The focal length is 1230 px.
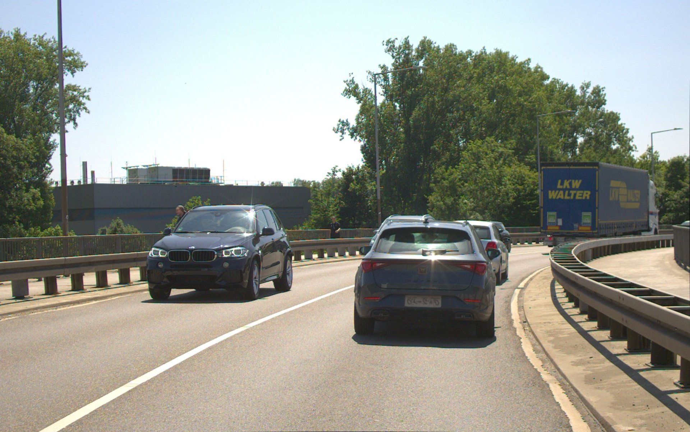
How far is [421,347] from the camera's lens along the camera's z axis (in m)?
14.5

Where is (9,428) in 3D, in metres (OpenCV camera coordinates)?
(-2.31, 1.49, 8.54)

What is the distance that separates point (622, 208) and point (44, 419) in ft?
164

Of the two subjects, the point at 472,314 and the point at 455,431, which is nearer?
the point at 455,431

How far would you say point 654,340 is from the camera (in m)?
9.81

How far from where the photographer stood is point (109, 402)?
9727mm

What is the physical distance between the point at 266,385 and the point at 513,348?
4381 mm

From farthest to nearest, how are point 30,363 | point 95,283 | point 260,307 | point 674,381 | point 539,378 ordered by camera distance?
point 95,283 → point 260,307 → point 30,363 → point 539,378 → point 674,381

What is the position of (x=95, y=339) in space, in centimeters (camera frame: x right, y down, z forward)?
(-303, 155, 1510)

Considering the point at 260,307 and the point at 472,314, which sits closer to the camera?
the point at 472,314

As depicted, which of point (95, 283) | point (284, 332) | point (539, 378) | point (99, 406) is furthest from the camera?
point (95, 283)

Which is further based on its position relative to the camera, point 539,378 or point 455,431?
point 539,378

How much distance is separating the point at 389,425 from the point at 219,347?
18.0ft

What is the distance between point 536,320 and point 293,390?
8.30m

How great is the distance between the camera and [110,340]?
48.3 ft

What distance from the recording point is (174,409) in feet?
31.8

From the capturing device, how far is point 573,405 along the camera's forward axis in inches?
383

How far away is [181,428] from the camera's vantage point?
340 inches

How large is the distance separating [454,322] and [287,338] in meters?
2.37

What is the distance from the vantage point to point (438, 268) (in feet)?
46.0

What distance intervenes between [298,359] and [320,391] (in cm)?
233

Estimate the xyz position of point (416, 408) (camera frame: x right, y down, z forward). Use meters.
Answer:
(0.58, 1.54, 9.73)

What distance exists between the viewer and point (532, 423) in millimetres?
9115
